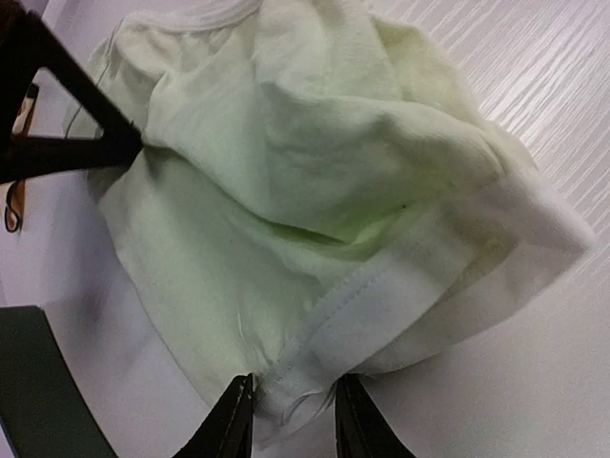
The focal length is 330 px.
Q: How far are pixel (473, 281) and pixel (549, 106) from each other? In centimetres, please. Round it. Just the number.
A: 5
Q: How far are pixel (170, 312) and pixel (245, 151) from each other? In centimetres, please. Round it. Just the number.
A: 7
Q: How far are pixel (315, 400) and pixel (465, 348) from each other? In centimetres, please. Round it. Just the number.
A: 5
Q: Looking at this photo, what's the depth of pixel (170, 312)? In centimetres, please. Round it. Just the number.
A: 12
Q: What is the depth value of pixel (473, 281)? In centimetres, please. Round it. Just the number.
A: 7
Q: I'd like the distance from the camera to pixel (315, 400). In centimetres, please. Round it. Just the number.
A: 9
